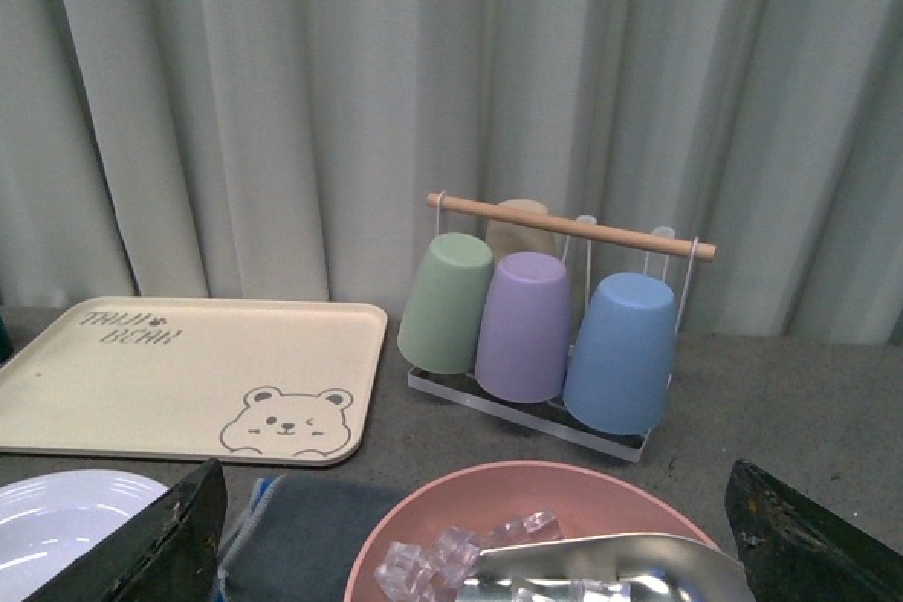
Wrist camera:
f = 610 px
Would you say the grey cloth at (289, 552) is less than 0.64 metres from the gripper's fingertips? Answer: yes
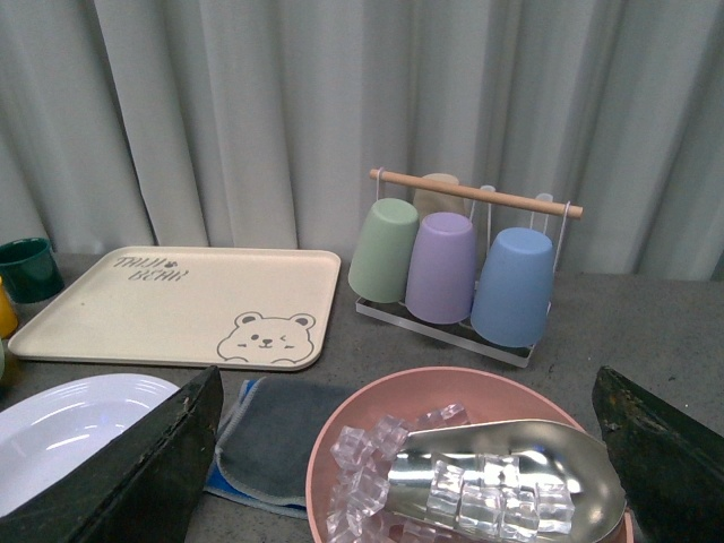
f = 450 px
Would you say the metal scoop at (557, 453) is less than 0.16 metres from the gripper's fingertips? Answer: no
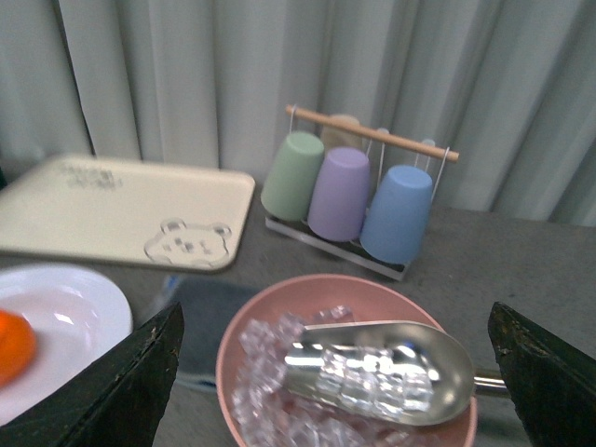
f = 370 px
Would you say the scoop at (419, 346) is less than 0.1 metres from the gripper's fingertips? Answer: no
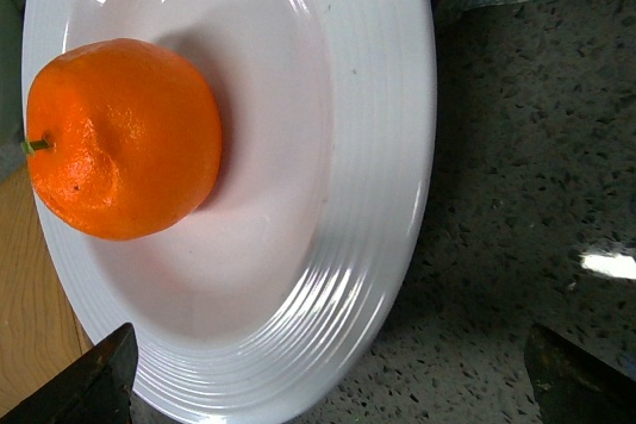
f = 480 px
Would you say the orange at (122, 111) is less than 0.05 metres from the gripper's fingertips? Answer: no
